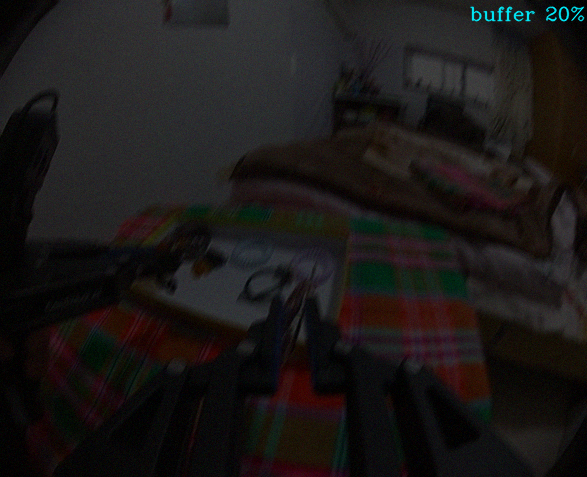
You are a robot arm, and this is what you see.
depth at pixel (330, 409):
15 centimetres
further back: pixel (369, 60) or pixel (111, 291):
pixel (369, 60)
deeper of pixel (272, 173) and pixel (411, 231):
pixel (272, 173)
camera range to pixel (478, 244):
36 centimetres
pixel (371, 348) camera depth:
19 centimetres
